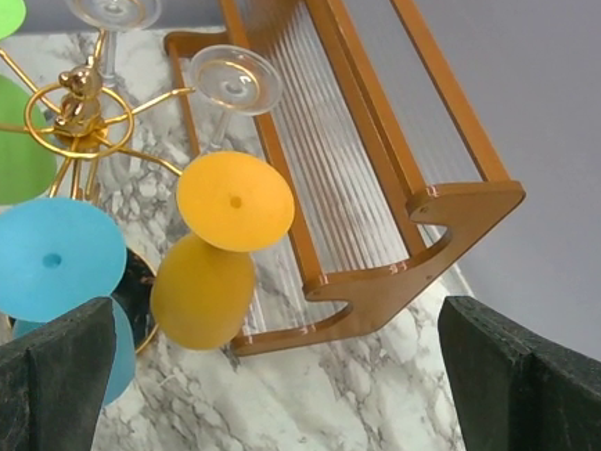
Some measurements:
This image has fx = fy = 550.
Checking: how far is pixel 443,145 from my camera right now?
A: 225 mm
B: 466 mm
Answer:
B
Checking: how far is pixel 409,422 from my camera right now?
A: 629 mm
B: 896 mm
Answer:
A
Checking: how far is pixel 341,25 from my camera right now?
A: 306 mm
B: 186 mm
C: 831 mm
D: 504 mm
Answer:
D
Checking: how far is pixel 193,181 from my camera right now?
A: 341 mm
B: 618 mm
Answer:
A
